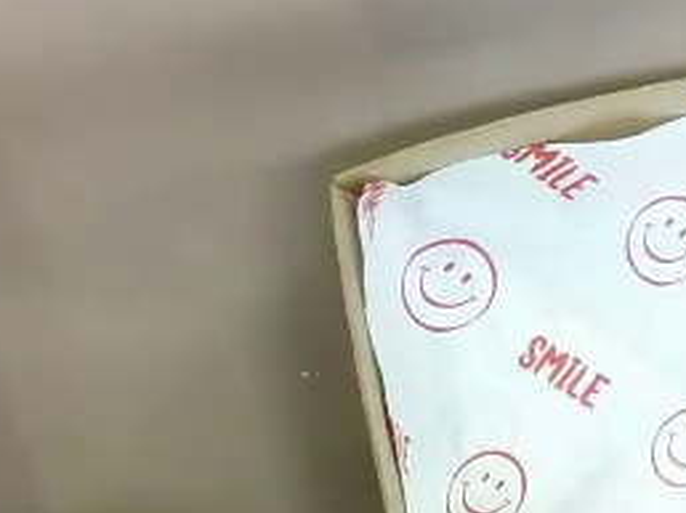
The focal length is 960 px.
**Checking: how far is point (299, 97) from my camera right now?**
0.175 metres

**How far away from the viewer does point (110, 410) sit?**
0.182 metres

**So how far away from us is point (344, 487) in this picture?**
0.188 metres

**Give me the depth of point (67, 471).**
0.184 metres

